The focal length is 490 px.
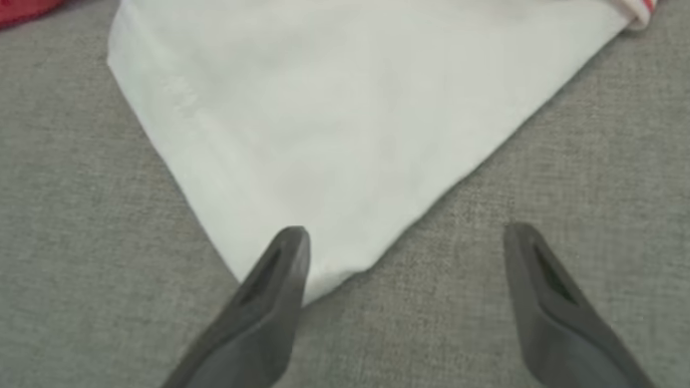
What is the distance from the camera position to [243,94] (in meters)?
0.150

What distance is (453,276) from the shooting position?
11.3 cm

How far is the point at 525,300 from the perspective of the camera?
8.6 centimetres

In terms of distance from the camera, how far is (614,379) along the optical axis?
0.066 metres

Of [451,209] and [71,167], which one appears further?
[71,167]

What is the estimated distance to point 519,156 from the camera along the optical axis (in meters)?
0.123

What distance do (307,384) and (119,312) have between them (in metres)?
0.056

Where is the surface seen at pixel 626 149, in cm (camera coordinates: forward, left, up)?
(11.6, -7.0, 1.1)

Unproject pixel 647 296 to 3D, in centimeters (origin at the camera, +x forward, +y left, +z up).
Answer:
(10.0, -6.5, -2.2)

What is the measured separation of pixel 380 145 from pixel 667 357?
0.082 meters

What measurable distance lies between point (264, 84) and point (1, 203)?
9.1 cm

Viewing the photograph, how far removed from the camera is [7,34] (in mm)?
205

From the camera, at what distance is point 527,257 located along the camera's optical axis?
91mm

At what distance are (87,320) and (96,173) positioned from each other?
0.046 meters

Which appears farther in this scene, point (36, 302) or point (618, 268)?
point (36, 302)

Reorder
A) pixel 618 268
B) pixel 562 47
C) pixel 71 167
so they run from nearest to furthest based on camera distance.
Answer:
pixel 618 268 → pixel 562 47 → pixel 71 167

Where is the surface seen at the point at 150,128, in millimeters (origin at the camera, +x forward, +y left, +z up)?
(155, 58, 20)

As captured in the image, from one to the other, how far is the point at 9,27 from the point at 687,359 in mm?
254

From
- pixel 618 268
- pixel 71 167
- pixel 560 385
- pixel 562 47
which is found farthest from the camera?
pixel 71 167

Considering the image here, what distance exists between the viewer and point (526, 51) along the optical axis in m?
0.134

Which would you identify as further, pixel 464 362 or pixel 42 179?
pixel 42 179

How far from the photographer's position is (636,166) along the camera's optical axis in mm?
113
